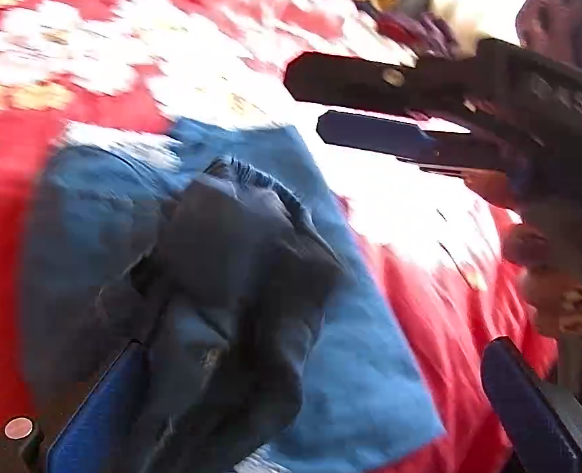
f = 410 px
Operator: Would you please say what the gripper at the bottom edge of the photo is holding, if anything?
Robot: Nothing appears to be gripped.
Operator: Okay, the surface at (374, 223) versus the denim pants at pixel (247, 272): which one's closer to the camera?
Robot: the denim pants at pixel (247, 272)
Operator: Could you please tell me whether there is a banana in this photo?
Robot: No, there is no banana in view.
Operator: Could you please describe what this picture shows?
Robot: Blue denim and a crumpled dark garment lie on a red and white patterned fabric, with dark robot gripper parts visible around the edges.
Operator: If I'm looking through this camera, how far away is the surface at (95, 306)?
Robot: 13.2 cm
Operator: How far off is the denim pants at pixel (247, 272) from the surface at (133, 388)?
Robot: 5.3 cm
